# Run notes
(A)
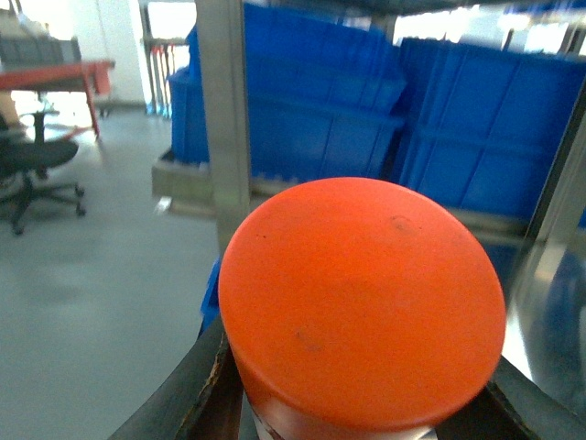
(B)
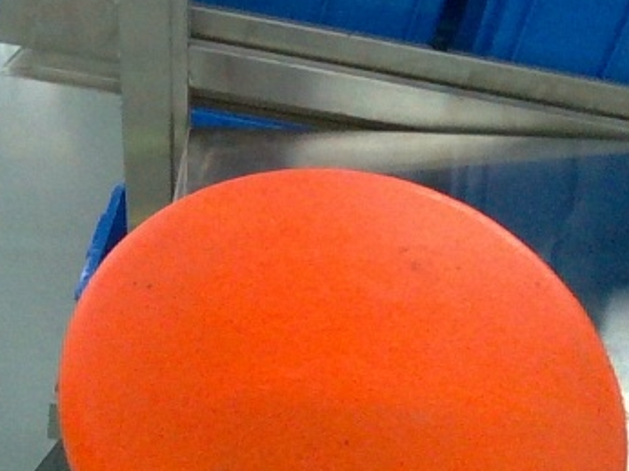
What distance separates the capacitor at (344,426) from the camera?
approximately 6.1cm
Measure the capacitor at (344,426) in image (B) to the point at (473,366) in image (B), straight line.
approximately 1.2cm
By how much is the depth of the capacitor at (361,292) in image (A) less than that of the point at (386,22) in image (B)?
77.1cm
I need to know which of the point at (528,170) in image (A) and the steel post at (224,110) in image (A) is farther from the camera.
the point at (528,170) in image (A)
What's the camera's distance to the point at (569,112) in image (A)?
approximately 67.9cm
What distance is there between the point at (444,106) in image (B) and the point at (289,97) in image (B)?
approximately 15.4cm
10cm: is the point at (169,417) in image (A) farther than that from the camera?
no
